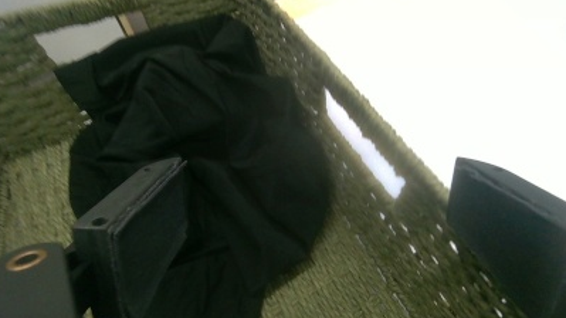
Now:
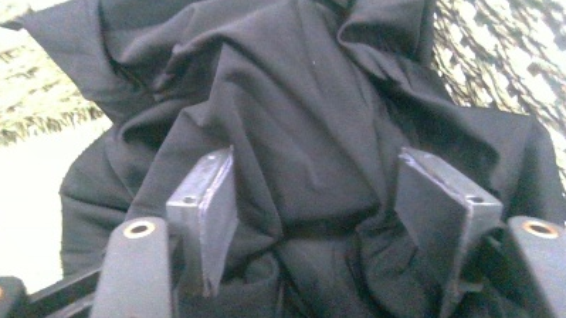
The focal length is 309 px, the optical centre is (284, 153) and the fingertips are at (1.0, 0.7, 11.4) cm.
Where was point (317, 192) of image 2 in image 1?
[195, 117]
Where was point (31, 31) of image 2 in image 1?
[57, 75]
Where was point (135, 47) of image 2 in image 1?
[110, 77]
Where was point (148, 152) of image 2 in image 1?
[114, 126]
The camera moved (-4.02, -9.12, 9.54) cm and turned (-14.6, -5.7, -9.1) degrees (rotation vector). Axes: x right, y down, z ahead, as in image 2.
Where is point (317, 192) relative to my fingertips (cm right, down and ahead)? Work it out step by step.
In image 1: (195, 117)
Lens distortion: small
Without the rotation = (195, 117) rotated by (14.6, 5.7, 9.1) degrees = (236, 23)
Parallax in y = 23 - 192 = -169 px
Pixels from centre = 23 - 153 = -130 px
Depth = (focal length × move down - pixels from centre × move ahead) / parallax = (309 × (-9.12) - (-130) × 9.54) / (-169) = (-2818.08 - (-1240.2)) / (-169) = -1577.88 / (-169) = 9.3 cm
Right of the camera = (x - centre x) × depth / focal length = (317 - 284) × 9.3 / 309 = 1.0 cm
Down from the camera = (y - centre y) × depth / focal length = (192 - 153) × 9.3 / 309 = 1.2 cm
From the fingertips = (right, down, depth) - fingertips = (1.0, 1.2, 9.3) - (1.0, 0.7, 11.4) = (0.0, 0.5, -2.1) cm
Would closing now pinch that exact spot? yes
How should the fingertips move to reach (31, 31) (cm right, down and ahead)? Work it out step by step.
In image 1: (57, 75)
Lens distortion: small
Without the rotation = (57, 75) rotated by (14.6, 5.7, 9.1) degrees = (100, -44)
Parallax in y = -44 - 31 = -75 px
Pixels from centre = -44 - 153 = -197 px
Depth = (focal length × move down - pixels from centre × move ahead) / parallax = (309 × (-9.12) - (-197) × 9.54) / (-75) = (-2818.08 - (-1879.38)) / (-75) = -938.7 / (-75) = 12.5 cm
Right of the camera = (x - centre x) × depth / focal length = (31 - 284) × 12.5 / 309 = -10.2 cm
Down from the camera = (y - centre y) × depth / focal length = (31 - 153) × 12.5 / 309 = -4.9 cm
From the fingertips = (right, down, depth) - fingertips = (-10.2, -4.9, 12.5) - (1.0, 0.7, 11.4) = (-11.2, -5.6, 1.1) cm
Would closing now pinch that exact spot? no
